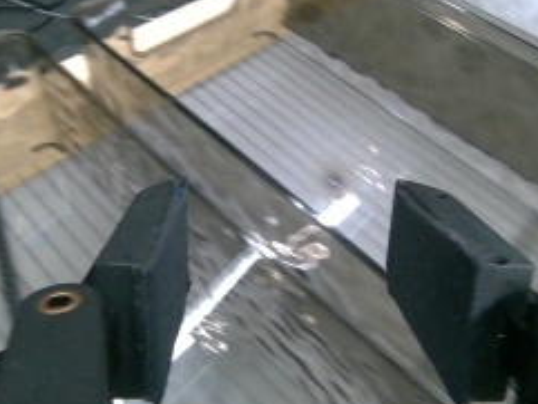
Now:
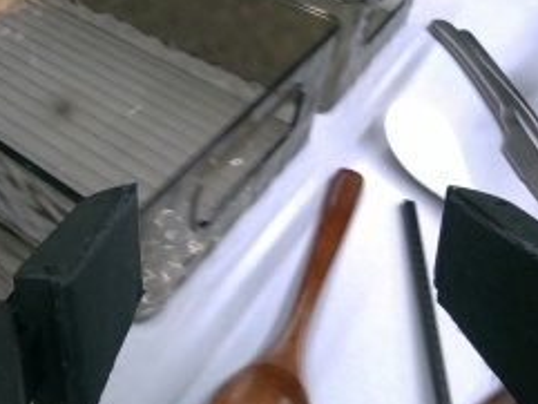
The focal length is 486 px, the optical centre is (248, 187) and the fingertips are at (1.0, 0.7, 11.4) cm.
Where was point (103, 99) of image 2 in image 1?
[369, 173]
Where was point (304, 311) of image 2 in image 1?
out of view
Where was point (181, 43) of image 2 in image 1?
[442, 117]
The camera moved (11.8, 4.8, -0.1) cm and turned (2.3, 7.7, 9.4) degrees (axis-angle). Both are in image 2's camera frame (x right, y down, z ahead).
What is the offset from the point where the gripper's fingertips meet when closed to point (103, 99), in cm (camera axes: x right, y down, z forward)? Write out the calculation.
In image 1: (369, 173)
Lens distortion: small
With the camera's turn undone = (369, 173) rotated by (-2.3, -7.7, -9.4) degrees = (299, 179)
Disparity in x = 299 - 103 = 196 px
Pixels from centre = 299 - 248 = 51 px
Depth = (focal length * move right - pixels from centre * move ahead) / disparity = (486 * 11.8 - 51 * (-0.1)) / 196 = (5734.8 - (-5.1)) / 196 = 5739.9 / 196 = 29.3 cm
Right of the camera = (x - centre x) * depth / focal length = (103 - 248) * 29.3 / 486 = -8.7 cm
Down from the camera = (y - centre y) * depth / focal length = (99 - 187) * 29.3 / 486 = -5.3 cm
Offset = (right, down, depth) - fingertips = (-8.7, -5.3, 29.3) - (1.0, 0.7, 11.4) = (-9.7, -6.0, 17.9) cm
Would closing now pinch that exact spot? no
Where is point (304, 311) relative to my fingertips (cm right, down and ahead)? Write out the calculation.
In image 1: out of view, so can't triangulate
Estimated depth: about 20.5 cm
Right of the camera = (x - centre x) * depth / focal length = (304 - 248) * 20.5 / 486 = 2.4 cm
Down from the camera = (y - centre y) * depth / focal length = (311 - 187) * 20.5 / 486 = 5.2 cm
Offset = (right, down, depth) - fingertips = (2.4, 5.2, 20.5) - (1.0, 0.7, 11.4) = (1.4, 4.5, 9.1) cm
Would closing now pinch that exact spot? no
